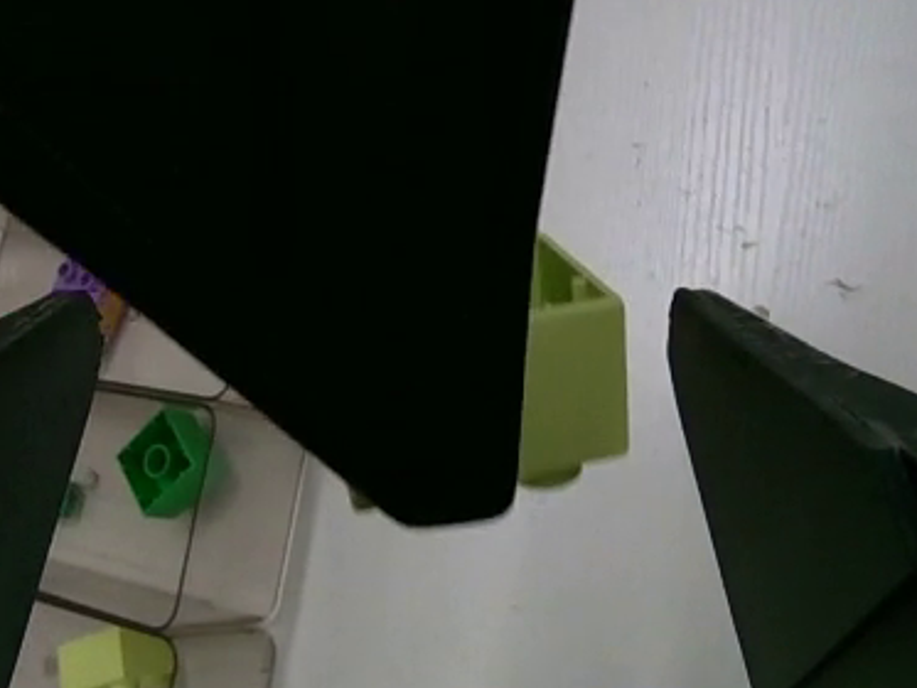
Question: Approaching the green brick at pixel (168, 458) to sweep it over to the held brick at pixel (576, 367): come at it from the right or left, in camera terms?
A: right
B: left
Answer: B

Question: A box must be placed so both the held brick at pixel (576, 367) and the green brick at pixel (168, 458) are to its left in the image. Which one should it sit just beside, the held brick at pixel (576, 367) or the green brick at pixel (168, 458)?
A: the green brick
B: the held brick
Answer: B

